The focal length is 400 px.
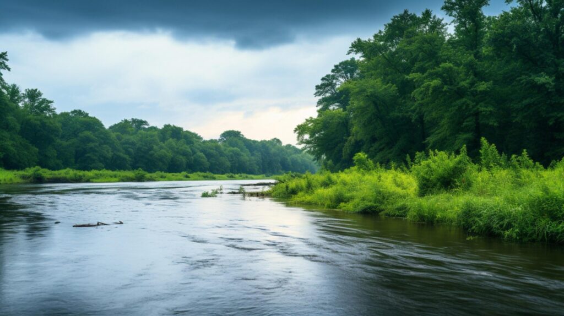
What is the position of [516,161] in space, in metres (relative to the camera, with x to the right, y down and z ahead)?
(11.02, 0.17, 18.95)

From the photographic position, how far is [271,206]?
78.2 ft

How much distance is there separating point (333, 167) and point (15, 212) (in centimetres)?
3763

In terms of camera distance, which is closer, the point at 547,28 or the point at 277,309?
the point at 277,309

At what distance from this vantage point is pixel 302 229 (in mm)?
14547

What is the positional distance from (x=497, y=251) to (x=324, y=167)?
144 feet

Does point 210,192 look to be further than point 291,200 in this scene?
Yes

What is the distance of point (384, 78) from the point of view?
1677 inches

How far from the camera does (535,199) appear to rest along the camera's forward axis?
11.2 m

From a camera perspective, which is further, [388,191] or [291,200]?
[291,200]

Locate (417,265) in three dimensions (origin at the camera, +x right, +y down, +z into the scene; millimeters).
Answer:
(2983, 2354, 8852)

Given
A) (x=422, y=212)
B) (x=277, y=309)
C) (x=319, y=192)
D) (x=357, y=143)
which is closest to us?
(x=277, y=309)

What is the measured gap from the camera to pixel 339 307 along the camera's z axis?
6219mm

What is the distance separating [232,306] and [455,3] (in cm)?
3531

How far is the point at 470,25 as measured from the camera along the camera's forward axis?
34.2 m

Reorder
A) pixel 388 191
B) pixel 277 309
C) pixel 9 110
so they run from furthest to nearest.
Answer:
pixel 9 110
pixel 388 191
pixel 277 309

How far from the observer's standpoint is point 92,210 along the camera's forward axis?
69.1 ft

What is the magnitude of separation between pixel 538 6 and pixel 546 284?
92.9ft

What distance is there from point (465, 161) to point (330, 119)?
109ft

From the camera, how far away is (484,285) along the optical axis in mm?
7309

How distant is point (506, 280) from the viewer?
24.9 feet

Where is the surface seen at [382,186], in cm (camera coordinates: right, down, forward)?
(497, 143, 1994)

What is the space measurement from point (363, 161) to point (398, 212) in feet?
44.2
